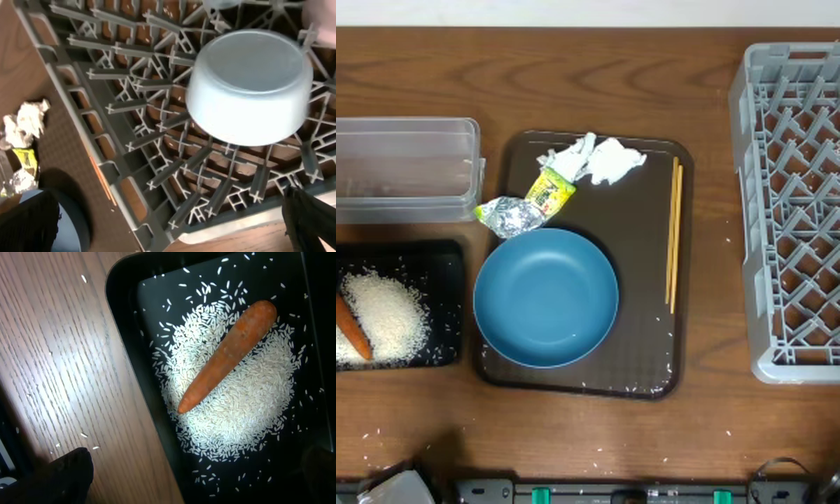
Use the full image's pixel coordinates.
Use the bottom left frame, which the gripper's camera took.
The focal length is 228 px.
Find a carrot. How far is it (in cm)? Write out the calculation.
Position in the image: (226, 357)
Opposite edges: (180, 413), (271, 303)
Size in the image = sqrt((271 - 180)^2 + (413 - 303)^2) = 143 px
Physical size ≈ 13.0 cm
Distance = focal length * physical size / size in the image = 228 * 13.0 / 143 = 20.7 cm
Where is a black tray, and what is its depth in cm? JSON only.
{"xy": [128, 335], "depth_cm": 19.4}
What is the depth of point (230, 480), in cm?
26.1
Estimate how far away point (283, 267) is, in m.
0.210
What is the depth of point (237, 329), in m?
0.199
